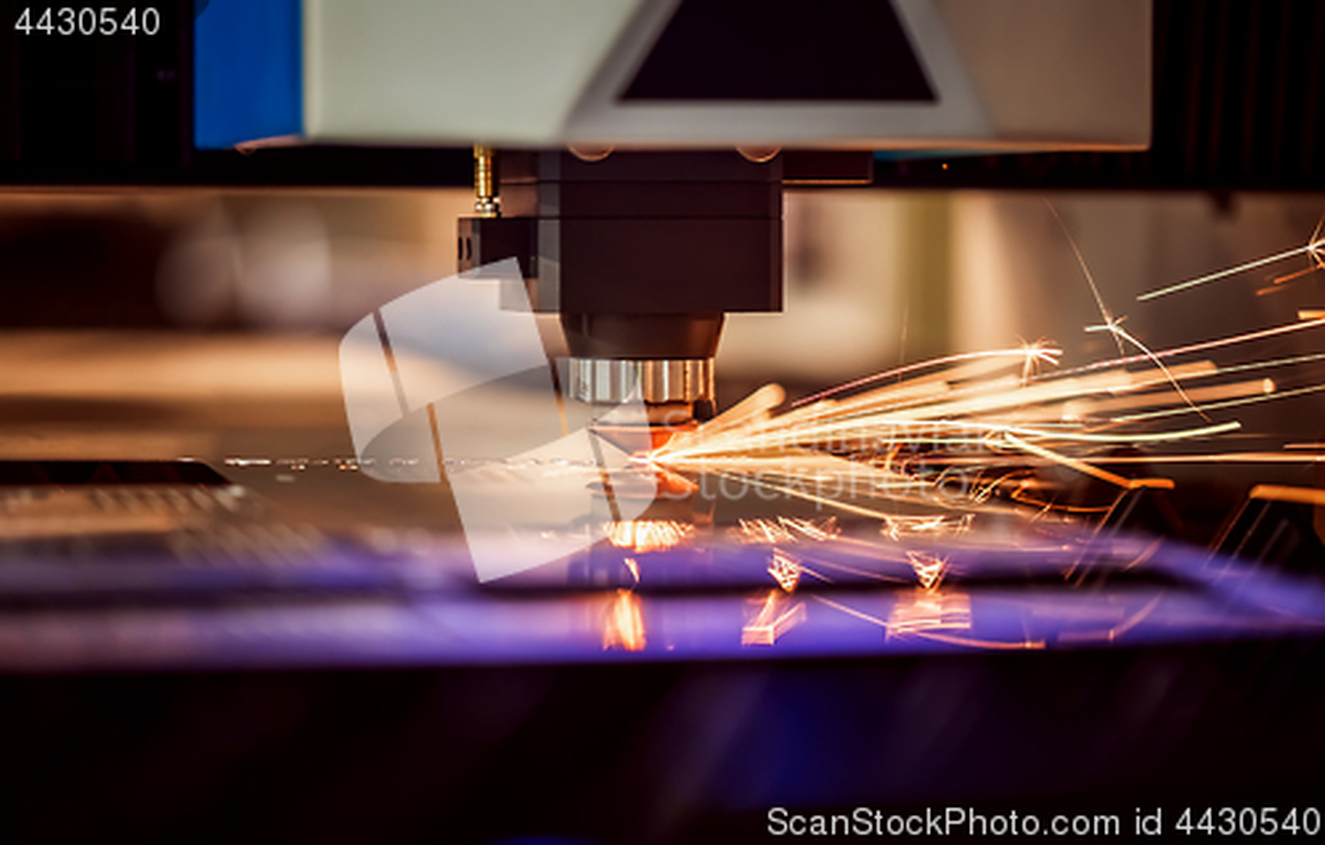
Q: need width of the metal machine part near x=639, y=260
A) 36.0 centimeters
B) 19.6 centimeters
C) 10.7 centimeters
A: C)
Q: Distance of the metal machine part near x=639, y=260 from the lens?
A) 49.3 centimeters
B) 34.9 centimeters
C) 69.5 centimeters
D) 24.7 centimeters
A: C)
